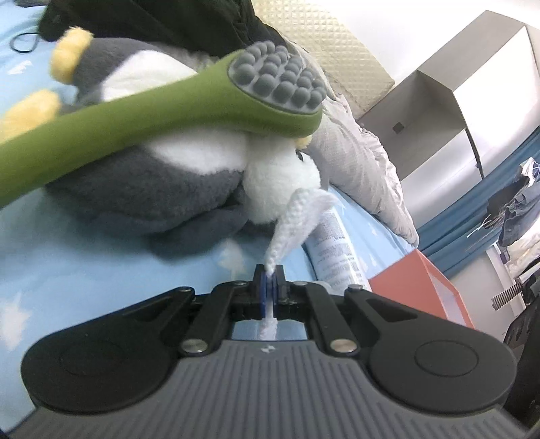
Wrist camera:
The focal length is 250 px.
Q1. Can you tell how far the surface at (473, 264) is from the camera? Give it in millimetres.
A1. 1741 mm

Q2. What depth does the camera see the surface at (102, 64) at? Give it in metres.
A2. 0.112 m

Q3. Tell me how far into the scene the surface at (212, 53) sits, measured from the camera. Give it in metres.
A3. 0.334 m

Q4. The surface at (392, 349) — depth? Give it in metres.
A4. 0.054 m

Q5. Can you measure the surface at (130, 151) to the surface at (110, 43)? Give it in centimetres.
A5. 9.4 cm

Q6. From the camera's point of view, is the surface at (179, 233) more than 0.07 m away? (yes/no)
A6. Yes

